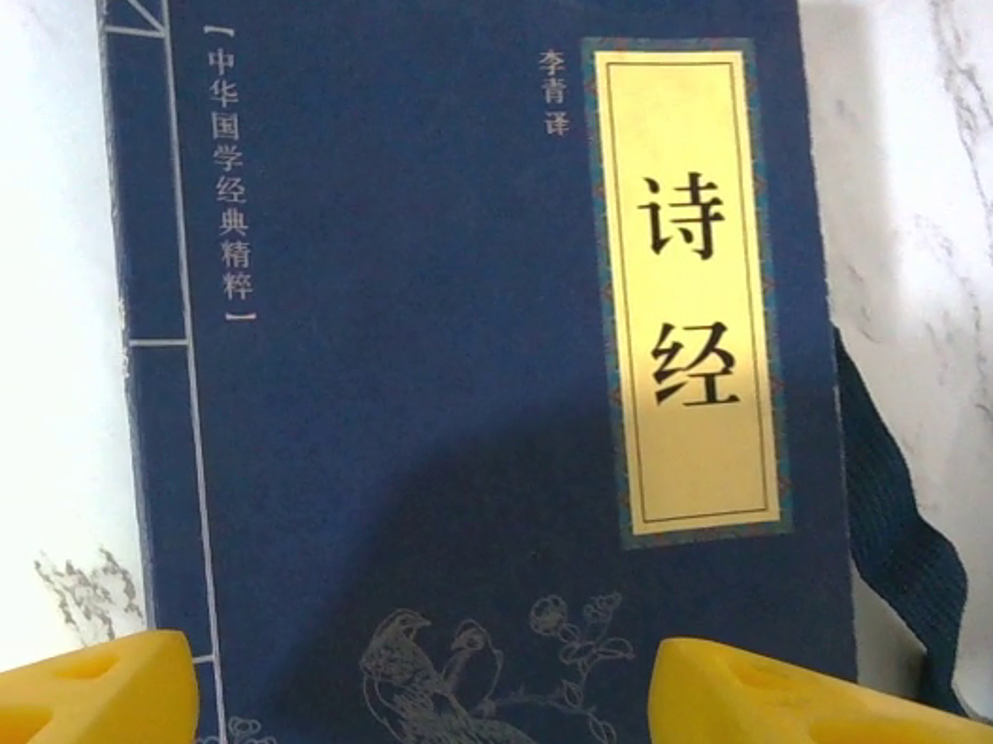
Q: does the blue book seen at (438, 372) fall within 3.7 cm of gripper tips
A: no
